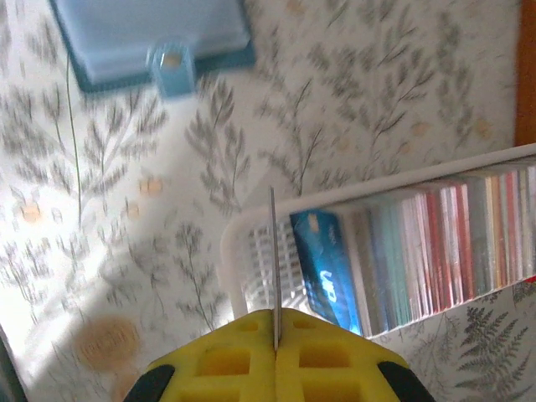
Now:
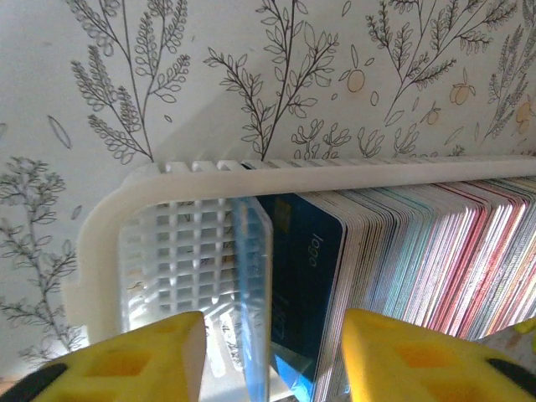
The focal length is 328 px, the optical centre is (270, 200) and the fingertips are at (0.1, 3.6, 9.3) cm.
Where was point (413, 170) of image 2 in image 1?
[379, 182]
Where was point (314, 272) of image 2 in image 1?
[336, 247]
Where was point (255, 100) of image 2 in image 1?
[287, 169]
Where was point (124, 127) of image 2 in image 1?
[225, 198]
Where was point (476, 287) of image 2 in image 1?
[459, 245]
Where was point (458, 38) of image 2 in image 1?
[401, 99]
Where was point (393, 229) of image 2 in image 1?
[369, 214]
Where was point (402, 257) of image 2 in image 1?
[385, 230]
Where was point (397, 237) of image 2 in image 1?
[375, 218]
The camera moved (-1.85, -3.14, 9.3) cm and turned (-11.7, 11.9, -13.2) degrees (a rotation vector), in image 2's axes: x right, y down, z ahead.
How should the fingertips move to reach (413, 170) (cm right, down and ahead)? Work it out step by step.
Same point in image 1: (379, 182)
Lens distortion: small
Corrected for the turn = (379, 182) rotated by (11.7, -11.9, 13.2) degrees = (318, 133)
Disparity in x = 318 - 413 = -95 px
Pixels from centre = 318 - 270 = 48 px
Depth = (focal length · move right - pixels from centre · move ahead) / disparity = (328 · (-1.85) - 48 · 9.3) / (-95) = (-606.8 - 446.4) / (-95) = -1053.2 / (-95) = 11.1 cm
Right of the camera = (x - centre x) · depth / focal length = (413 - 270) · 11.1 / 328 = 4.8 cm
Down from the camera = (y - centre y) · depth / focal length = (170 - 200) · 11.1 / 328 = -1.0 cm
From the fingertips = (right, down, depth) - fingertips = (4.8, -1.0, 11.1) - (0.1, 3.6, 9.3) = (4.7, -4.6, 1.8) cm
Would the fingertips close on that exact spot? no
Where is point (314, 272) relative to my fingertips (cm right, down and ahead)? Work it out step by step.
Same point in image 1: (336, 247)
Lens distortion: small
Corrected for the turn = (336, 247) rotated by (11.7, -11.9, 13.2) degrees = (263, 185)
Disparity in y = 185 - 272 = -87 px
Pixels from centre = 185 - 200 = -15 px
Depth = (focal length · move down - pixels from centre · move ahead) / disparity = (328 · (-3.14) - (-15) · 9.3) / (-87) = (-1029.92 - (-139.5)) / (-87) = -890.42 / (-87) = 10.2 cm
Right of the camera = (x - centre x) · depth / focal length = (314 - 270) · 10.2 / 328 = 1.4 cm
Down from the camera = (y - centre y) · depth / focal length = (272 - 200) · 10.2 / 328 = 2.2 cm
From the fingertips = (right, down, depth) - fingertips = (1.4, 2.2, 10.2) - (0.1, 3.6, 9.3) = (1.3, -1.4, 0.9) cm
Would the fingertips close on that exact spot? maybe
